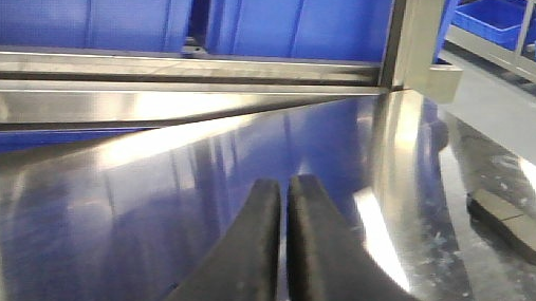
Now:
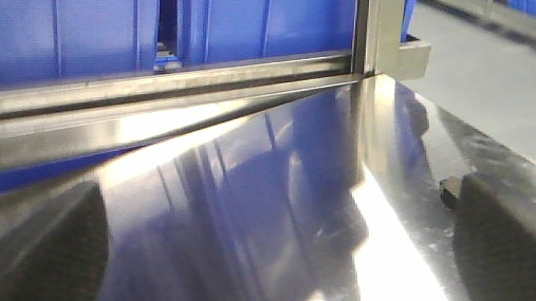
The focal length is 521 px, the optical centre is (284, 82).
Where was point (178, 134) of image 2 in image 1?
[196, 120]
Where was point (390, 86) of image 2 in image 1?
[418, 100]
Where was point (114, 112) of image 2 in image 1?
[136, 87]
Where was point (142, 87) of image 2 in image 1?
[167, 68]
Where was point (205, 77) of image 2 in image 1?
[231, 69]
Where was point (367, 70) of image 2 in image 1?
[395, 84]
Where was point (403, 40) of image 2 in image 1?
[434, 61]
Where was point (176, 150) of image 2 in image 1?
[190, 134]
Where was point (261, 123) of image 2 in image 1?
[280, 119]
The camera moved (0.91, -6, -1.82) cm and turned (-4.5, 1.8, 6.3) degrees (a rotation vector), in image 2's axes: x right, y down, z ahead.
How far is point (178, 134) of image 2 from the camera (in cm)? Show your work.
In image 1: (196, 120)
Lens distortion: small
Corrected for the turn = (196, 120) rotated by (4.5, -1.8, -6.3) degrees = (182, 90)
Shift in y = 90 - 134 = -44 px
Pixels from centre = 90 - 82 = 8 px
Depth = (focal length × move down - pixels from centre × move ahead) / shift = (521 × (-6) - 8 × (-1.82)) / (-44) = (-3126 - (-14.56)) / (-44) = -3111.44 / (-44) = 70.7 cm
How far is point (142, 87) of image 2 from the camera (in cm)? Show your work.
In image 1: (167, 68)
Lens distortion: small
Corrected for the turn = (167, 68) rotated by (4.5, -1.8, -6.3) degrees = (146, 41)
Shift in y = 41 - 87 = -46 px
Pixels from centre = 41 - 82 = -41 px
Depth = (focal length × move down - pixels from centre × move ahead) / shift = (521 × (-6) - (-41) × (-1.82)) / (-46) = (-3126 - 74.62) / (-46) = -3200.62 / (-46) = 69.6 cm
